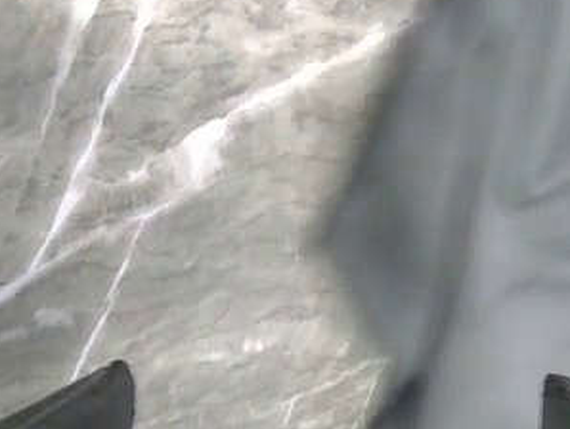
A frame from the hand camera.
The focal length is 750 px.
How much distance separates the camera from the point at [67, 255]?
approximately 18.5 centimetres
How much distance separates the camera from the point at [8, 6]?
approximately 16.7 centimetres
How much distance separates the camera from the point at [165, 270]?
approximately 20.1 centimetres
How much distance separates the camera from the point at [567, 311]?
approximately 28.9 centimetres
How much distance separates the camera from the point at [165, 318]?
approximately 20.4 centimetres
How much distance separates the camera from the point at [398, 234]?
approximately 24.2 centimetres
